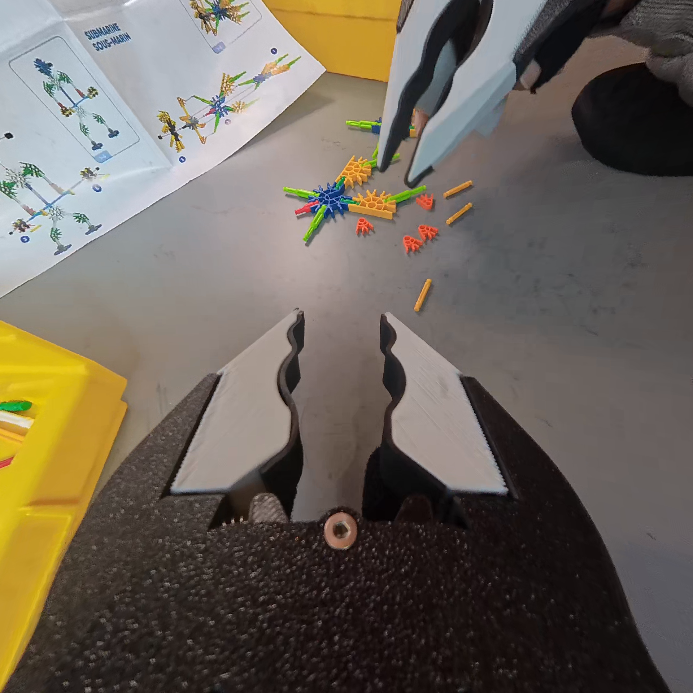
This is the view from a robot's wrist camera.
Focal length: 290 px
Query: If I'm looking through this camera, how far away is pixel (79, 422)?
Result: about 13.9 cm
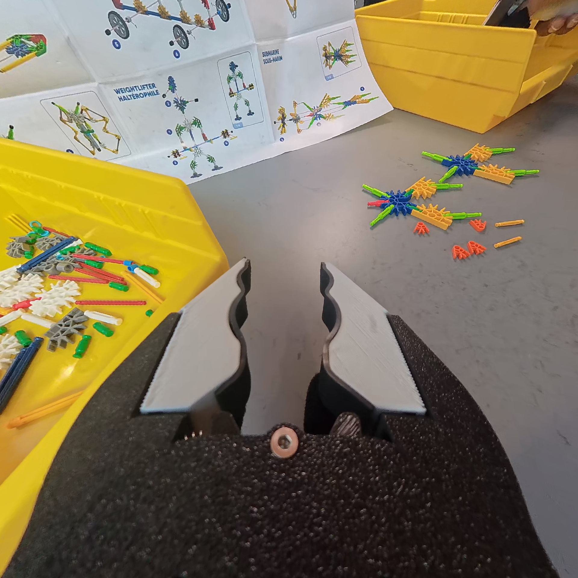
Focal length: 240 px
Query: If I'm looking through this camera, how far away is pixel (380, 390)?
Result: about 6.7 cm
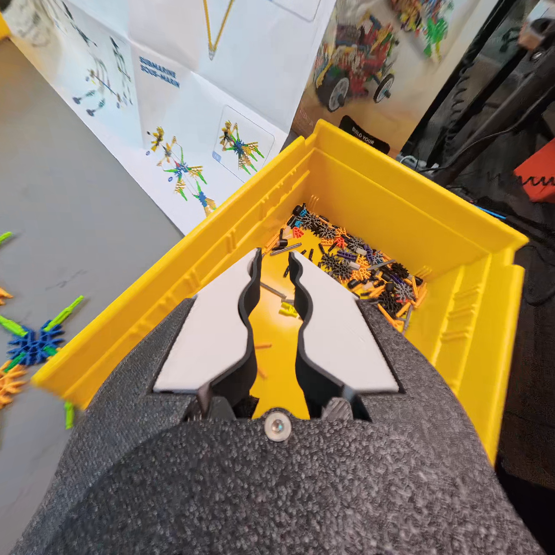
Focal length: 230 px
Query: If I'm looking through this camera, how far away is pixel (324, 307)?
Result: about 9.2 cm
